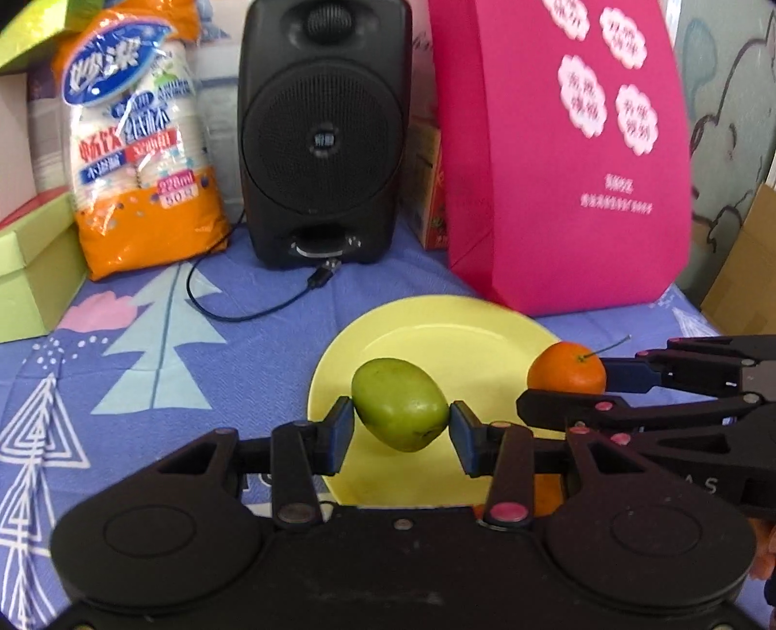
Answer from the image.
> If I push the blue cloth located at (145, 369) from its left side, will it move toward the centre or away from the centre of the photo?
Toward the centre.
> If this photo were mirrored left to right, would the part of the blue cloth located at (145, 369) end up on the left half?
No.
